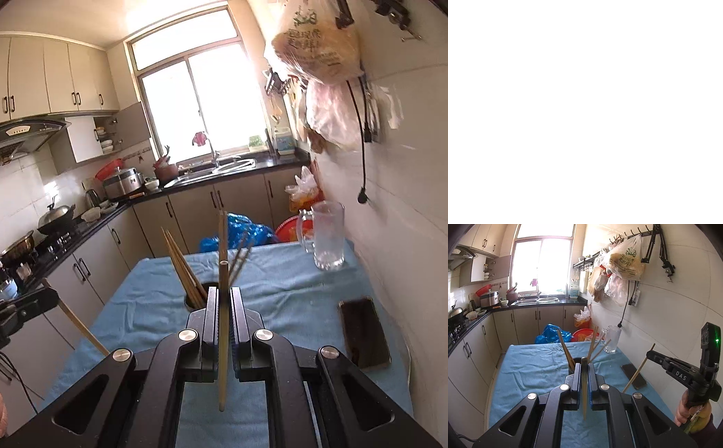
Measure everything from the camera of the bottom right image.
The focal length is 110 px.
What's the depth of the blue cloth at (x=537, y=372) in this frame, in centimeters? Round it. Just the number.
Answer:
43
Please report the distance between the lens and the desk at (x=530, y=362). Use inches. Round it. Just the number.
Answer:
19
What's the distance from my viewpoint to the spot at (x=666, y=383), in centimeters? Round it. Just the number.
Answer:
43
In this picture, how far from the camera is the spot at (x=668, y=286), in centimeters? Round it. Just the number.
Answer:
38
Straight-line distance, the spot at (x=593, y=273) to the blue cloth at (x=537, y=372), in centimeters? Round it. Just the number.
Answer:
121
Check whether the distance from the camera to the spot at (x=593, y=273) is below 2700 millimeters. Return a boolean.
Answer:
true
